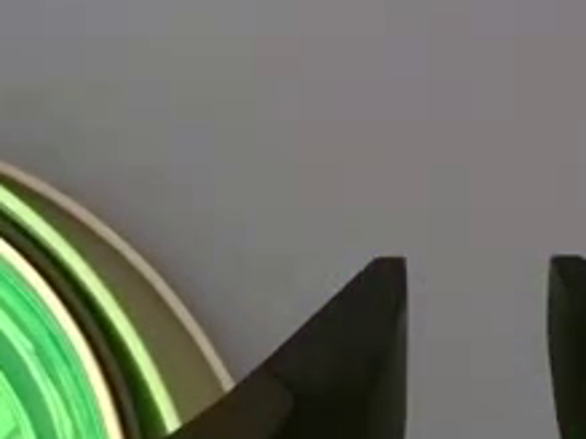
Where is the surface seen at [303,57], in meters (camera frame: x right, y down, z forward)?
(0.004, -0.049, 0.261)

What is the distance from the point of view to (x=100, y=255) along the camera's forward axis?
9.25 inches

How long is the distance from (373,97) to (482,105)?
33 mm

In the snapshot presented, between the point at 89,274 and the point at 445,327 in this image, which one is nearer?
the point at 89,274

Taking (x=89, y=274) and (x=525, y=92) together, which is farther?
(x=525, y=92)

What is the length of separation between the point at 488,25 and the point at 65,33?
0.129 metres

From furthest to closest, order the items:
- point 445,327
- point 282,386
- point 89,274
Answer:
point 445,327, point 89,274, point 282,386

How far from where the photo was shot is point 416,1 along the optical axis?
0.263m

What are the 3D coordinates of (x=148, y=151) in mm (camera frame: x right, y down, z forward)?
(-41, -20, 257)

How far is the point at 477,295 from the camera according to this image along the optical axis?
0.240m

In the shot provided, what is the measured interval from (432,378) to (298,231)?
0.180 feet

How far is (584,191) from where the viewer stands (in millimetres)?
245

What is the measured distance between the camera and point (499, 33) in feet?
0.849

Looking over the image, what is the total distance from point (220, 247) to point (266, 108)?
43 millimetres

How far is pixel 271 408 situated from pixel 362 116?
19.3cm

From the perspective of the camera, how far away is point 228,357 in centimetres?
24.1

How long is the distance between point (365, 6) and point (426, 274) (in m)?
0.085

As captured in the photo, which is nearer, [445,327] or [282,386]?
[282,386]

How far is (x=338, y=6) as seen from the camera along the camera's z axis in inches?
10.40

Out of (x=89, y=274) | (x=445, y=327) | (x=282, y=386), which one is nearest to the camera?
(x=282, y=386)

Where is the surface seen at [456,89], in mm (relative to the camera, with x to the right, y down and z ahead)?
(49, -39, 255)

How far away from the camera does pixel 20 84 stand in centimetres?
26.4

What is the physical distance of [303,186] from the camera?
0.251 metres
